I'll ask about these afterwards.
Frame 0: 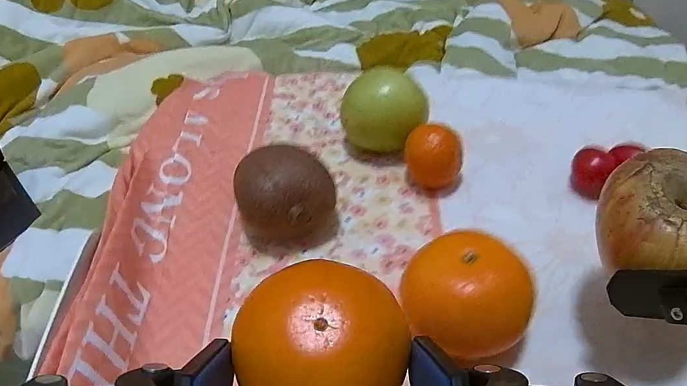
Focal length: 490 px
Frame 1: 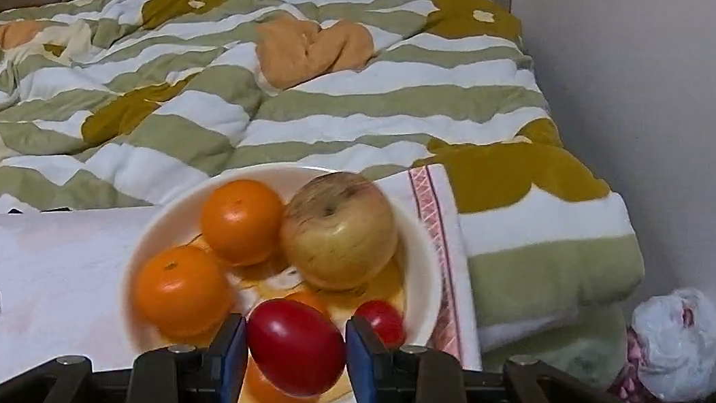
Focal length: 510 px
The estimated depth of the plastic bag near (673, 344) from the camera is 51.4 centimetres.
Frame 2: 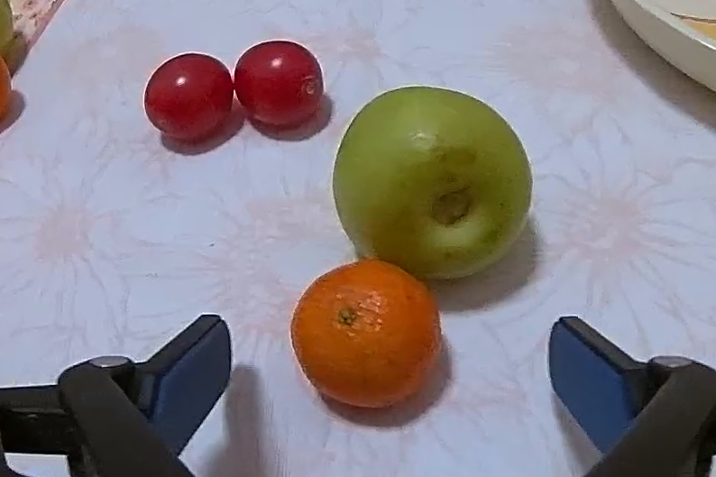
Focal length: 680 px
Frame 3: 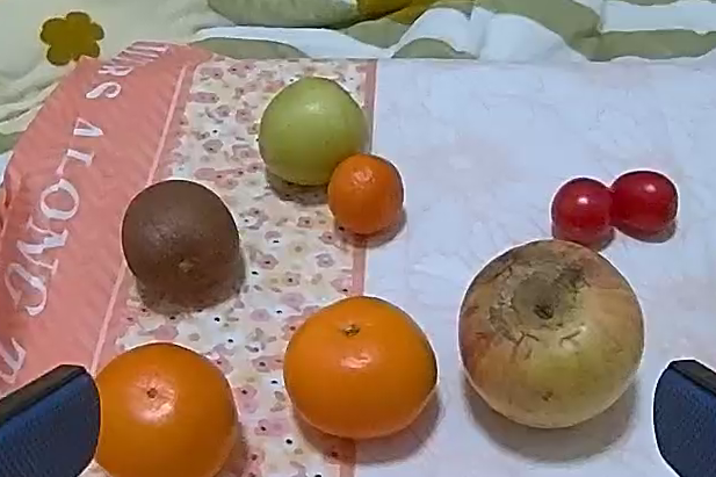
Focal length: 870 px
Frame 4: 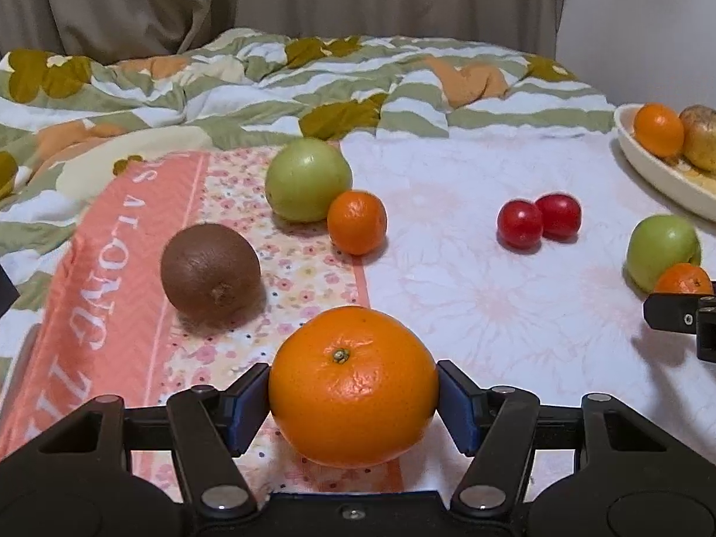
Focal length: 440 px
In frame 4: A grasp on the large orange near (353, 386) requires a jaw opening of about 5.3 centimetres.
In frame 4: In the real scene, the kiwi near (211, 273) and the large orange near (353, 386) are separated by 10.9 centimetres, point to point.
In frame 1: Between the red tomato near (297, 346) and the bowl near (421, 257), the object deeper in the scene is the bowl.
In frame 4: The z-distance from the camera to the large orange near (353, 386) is 12.2 centimetres.
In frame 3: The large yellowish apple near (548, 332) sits 30.0 centimetres from the camera.
